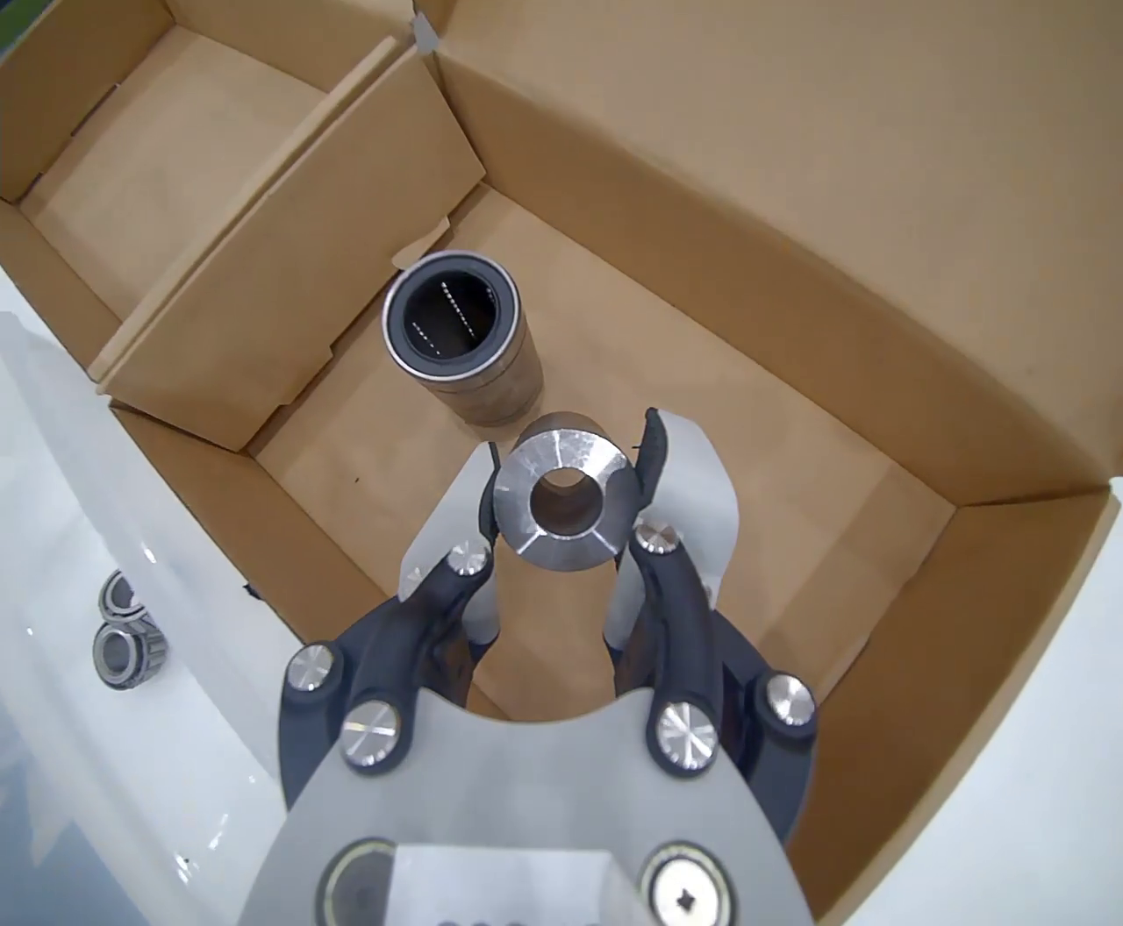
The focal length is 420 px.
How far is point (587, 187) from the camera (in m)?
0.173
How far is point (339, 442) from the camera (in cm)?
21.8
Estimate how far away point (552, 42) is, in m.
0.148
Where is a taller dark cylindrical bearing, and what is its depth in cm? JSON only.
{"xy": [454, 323], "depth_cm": 16.5}
